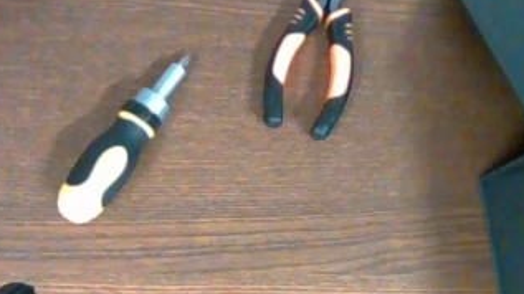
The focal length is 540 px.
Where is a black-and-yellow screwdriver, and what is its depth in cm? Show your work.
Pixel: (101, 170)
Edges: (70, 218), (173, 63)
Size in pixels = √((173 - 70)² + (218 - 63)²) = 186 px
Physical size ≈ 10.9 cm
Distance from the camera = focal length · physical size / size in pixels = 540 · 10.9 / 186 = 31.6 cm
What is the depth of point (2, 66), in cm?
33.6
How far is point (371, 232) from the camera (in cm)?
33.2
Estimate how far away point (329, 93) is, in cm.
33.6
